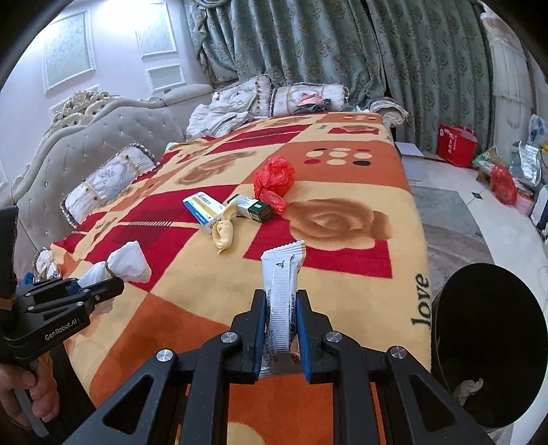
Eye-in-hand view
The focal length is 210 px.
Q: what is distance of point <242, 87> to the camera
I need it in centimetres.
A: 166 centimetres
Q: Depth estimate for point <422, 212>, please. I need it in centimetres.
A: 95 centimetres
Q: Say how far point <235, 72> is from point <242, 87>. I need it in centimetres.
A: 26 centimetres
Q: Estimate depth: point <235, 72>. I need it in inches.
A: 65 inches
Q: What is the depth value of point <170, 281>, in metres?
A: 0.24 metres
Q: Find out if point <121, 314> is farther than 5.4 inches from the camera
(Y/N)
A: Y
